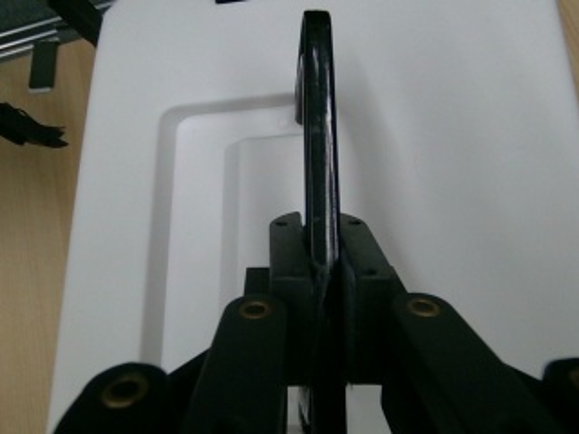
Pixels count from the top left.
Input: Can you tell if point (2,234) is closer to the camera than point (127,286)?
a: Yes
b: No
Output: b
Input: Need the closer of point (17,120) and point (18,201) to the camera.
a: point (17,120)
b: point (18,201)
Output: a
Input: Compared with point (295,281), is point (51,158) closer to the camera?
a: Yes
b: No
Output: b
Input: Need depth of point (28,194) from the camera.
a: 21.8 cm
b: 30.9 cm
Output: b
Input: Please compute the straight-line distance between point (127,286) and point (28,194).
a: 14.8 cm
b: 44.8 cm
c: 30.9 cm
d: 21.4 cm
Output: d
